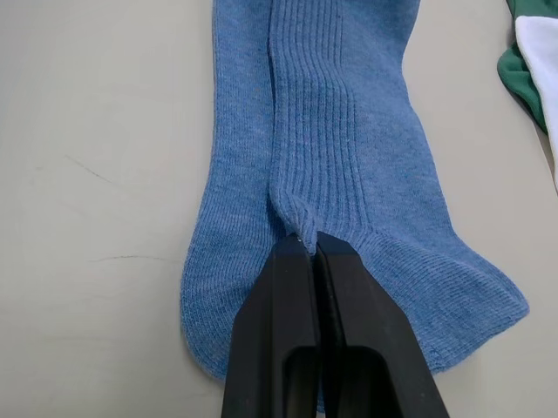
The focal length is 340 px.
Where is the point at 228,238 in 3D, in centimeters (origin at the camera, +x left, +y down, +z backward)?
(1.5, 0.9, -10.4)

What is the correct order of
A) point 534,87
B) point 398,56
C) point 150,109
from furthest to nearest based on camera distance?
point 534,87 > point 398,56 > point 150,109

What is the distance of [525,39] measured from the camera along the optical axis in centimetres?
24.5

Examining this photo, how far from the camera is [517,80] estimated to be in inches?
9.10

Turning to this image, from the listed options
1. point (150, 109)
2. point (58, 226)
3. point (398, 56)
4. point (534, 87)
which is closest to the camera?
point (58, 226)

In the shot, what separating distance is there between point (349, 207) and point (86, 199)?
8.5cm

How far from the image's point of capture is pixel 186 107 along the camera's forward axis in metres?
0.121

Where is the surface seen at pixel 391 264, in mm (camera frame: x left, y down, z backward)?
(-39, 19, -117)

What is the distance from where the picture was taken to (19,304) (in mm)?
83

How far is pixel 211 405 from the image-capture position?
3.51 inches

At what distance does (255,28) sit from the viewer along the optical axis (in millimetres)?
148

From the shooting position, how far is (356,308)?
2.49 inches

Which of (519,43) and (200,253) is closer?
(200,253)

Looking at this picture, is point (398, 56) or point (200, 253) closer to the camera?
point (200, 253)

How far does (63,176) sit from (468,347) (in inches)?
5.35

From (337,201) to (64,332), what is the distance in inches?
3.56

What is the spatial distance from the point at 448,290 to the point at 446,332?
0.54 inches

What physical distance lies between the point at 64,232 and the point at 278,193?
6.4cm

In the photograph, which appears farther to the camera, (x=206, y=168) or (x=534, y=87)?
(x=534, y=87)

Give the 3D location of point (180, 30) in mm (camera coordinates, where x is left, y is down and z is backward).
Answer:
(39, -71, -133)

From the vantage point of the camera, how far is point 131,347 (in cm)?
8.9

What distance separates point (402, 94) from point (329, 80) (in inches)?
1.78

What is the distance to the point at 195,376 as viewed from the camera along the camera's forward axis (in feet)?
0.297
